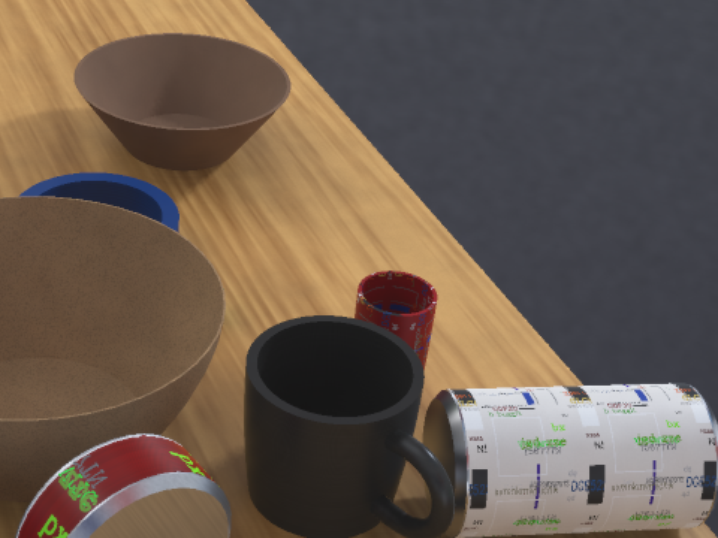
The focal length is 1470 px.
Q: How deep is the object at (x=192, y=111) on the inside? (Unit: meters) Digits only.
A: 0.04
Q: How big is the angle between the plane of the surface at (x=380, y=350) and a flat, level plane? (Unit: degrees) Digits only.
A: 89
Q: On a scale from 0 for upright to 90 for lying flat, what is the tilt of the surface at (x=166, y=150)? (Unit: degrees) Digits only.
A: 35
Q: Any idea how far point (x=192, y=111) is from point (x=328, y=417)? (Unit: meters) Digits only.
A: 0.41
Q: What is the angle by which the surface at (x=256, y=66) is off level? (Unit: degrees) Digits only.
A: 56
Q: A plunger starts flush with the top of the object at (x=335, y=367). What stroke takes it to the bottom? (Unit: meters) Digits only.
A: 0.06
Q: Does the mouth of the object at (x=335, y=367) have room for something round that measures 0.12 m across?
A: No.
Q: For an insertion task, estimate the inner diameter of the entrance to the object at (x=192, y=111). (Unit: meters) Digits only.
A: 0.13
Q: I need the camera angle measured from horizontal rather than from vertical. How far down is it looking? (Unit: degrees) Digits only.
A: 33
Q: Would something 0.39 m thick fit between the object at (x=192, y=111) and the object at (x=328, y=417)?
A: No.
